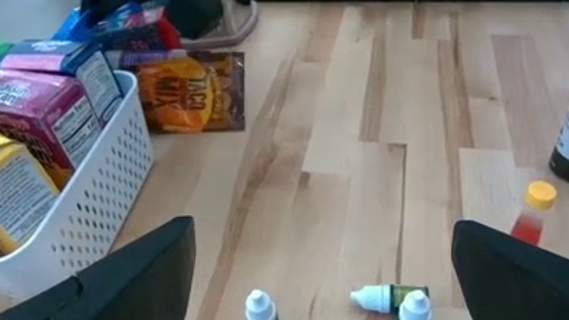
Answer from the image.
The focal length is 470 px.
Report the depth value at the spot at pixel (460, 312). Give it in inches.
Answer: 12 in.
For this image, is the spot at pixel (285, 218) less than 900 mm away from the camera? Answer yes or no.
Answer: Yes.
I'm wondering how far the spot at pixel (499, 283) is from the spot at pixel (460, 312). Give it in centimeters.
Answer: 23 cm.
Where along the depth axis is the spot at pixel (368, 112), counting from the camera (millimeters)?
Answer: 450 mm.
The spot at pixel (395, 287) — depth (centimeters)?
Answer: 29 cm.
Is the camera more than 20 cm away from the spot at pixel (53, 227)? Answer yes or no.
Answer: Yes.
